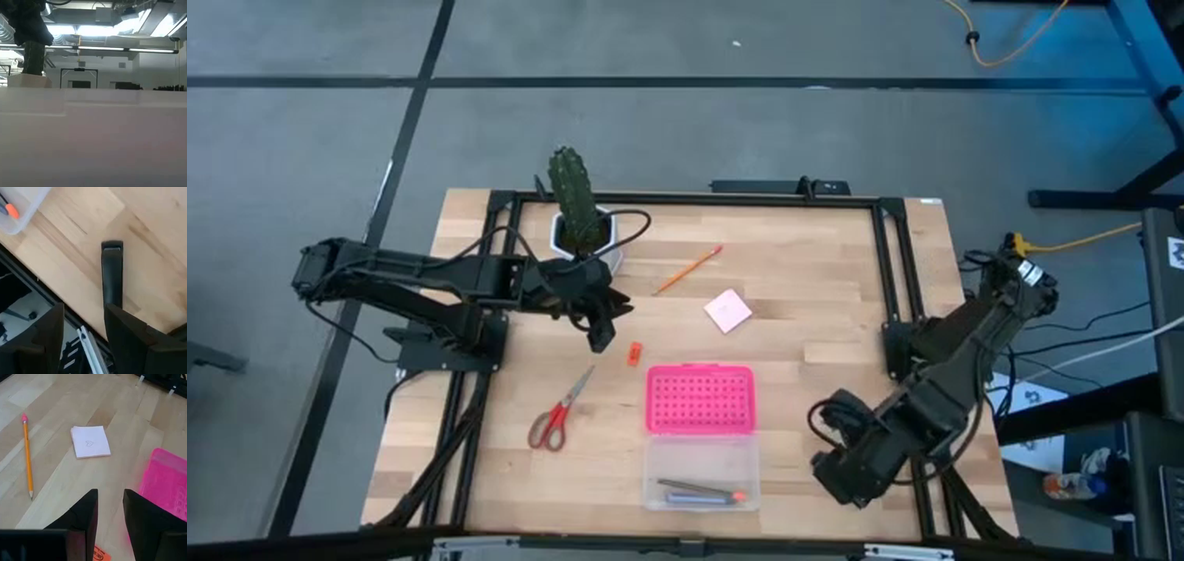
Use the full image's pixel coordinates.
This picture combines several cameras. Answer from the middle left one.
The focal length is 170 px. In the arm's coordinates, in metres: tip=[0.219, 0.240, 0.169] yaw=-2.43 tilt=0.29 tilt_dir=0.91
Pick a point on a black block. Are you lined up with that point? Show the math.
Black block: at (112, 280)
Where the gripper would land: (107, 257)
Error right in the image ≈ 0.009 m
Error up in the image ≈ -0.032 m
Image right, in the arm's axes = (cos(yaw), sin(yaw)) = (cos(-2.43), sin(-2.43)) = (-0.757, -0.653)
Image up, in the arm's axes = (-sin(yaw), cos(yaw)) = (0.653, -0.757)
Move = error right × image right + error up × image up = 0.009 × (-0.757, -0.653) + (-0.032) × (0.653, -0.757) = (-0.028, 0.018) m
Target = tip + move = (0.219, 0.240) + (-0.028, 0.018) = (0.191, 0.258) m
Length of the move = √((-0.028)² + 0.018²) = 0.033 m
Lined up (within 0.02 m)? 0.033 ≥ 0.02, so no
